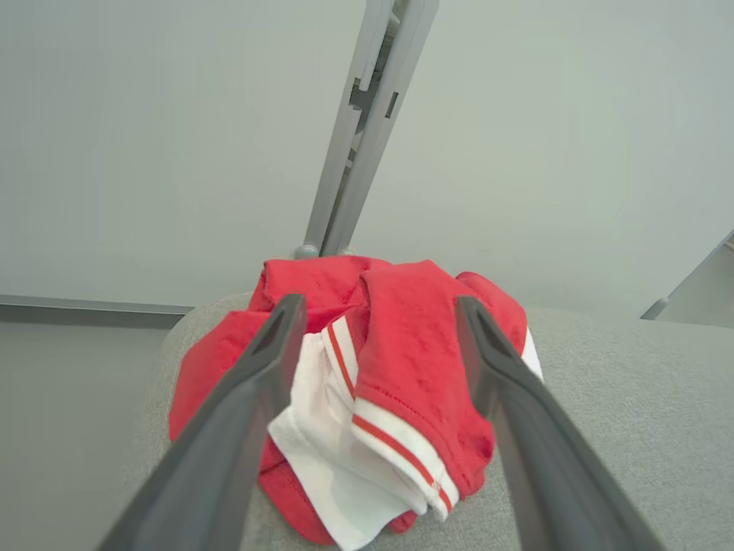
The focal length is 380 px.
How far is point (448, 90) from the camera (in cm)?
52.9
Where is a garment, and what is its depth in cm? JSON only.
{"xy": [382, 425], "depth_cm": 14.7}
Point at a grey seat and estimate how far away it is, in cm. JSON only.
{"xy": [715, 423], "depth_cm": 36.6}
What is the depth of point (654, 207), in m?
0.78
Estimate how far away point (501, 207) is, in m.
0.68
